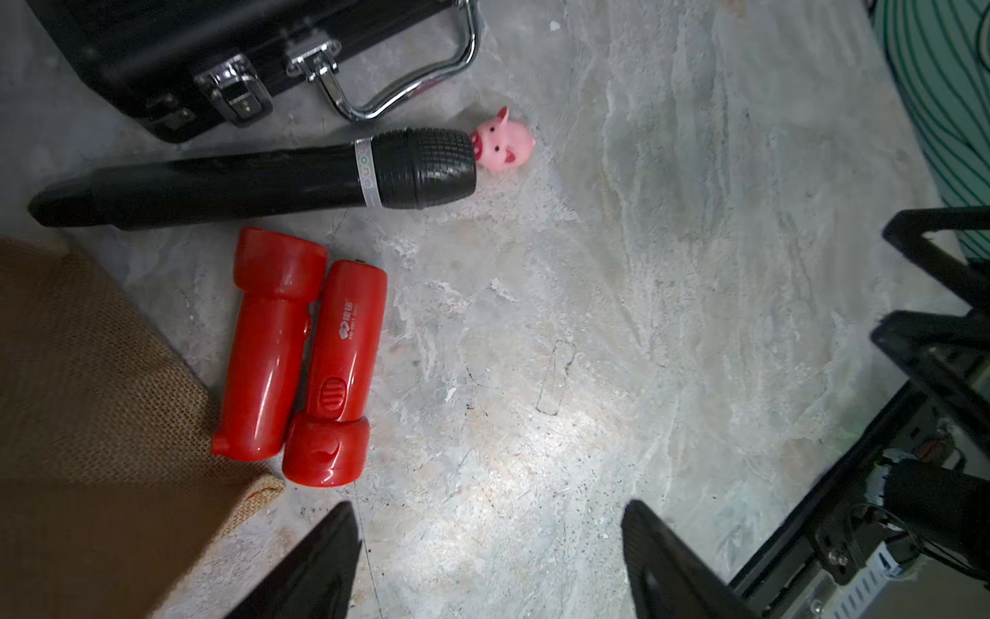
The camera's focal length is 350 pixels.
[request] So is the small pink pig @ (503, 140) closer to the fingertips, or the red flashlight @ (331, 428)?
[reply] The red flashlight.
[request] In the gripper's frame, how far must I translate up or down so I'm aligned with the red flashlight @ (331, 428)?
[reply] 5.6 cm down.
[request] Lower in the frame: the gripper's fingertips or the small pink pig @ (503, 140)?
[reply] The gripper's fingertips.
